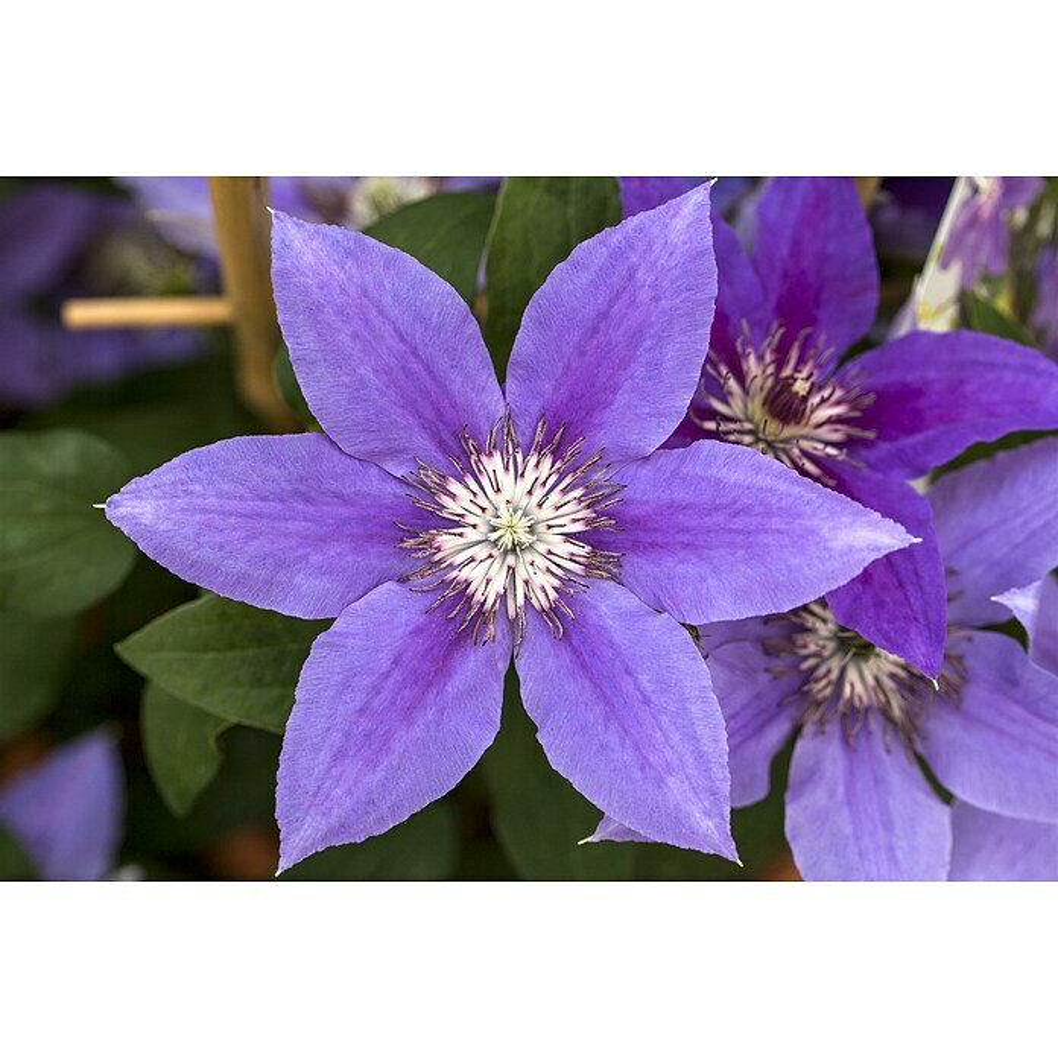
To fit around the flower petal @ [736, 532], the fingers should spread 2.9 centimeters.
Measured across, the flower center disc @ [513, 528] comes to 4.1 centimeters.
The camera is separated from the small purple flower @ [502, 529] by 33.4 centimeters.
